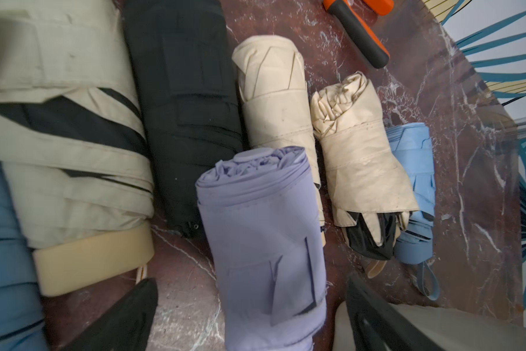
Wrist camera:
Query: What movement along the gripper's own three axes takes its tips to the black umbrella at (x=182, y=106)? No need to be exact.
Result: Left 0.04 metres, up 0.07 metres and forward 0.06 metres.
Query: How do I get my jaws over to the beige umbrella at (x=276, y=100)? Need all three directions. No need to be exact.
Result: Right 0.02 metres, up 0.07 metres and forward 0.08 metres.
